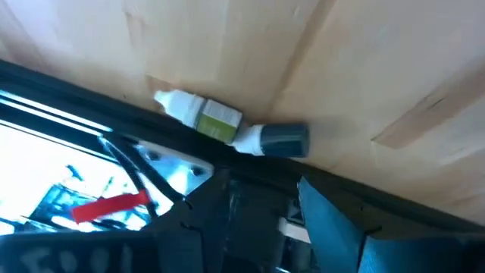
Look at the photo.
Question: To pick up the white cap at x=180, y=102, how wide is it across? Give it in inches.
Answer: 0.6in.

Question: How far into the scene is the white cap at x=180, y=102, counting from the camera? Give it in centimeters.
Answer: 13.1cm.

